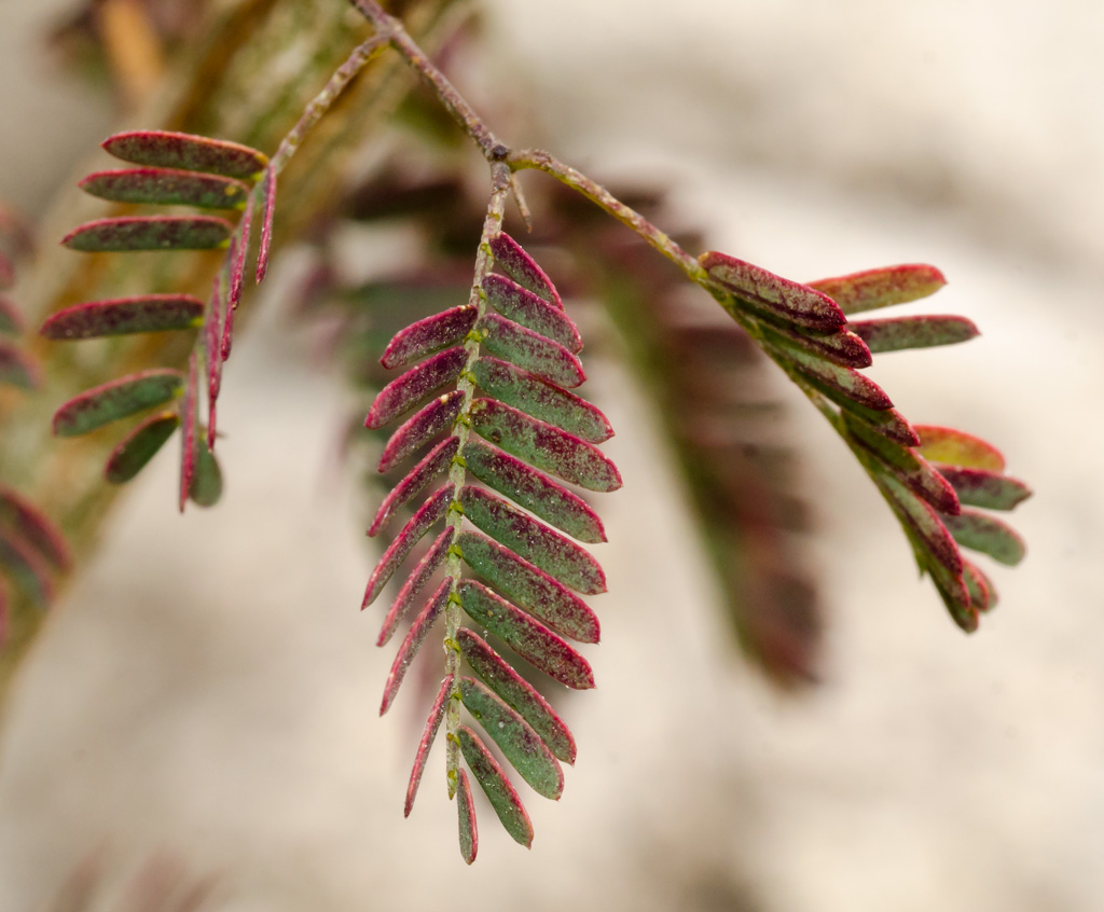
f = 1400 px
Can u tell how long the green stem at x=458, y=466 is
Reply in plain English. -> My estimate is 0.022 meters.
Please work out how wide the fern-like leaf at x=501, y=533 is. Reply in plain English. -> roughly 0.008 meters
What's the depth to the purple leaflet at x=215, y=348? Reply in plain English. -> 0.052 meters from the camera.
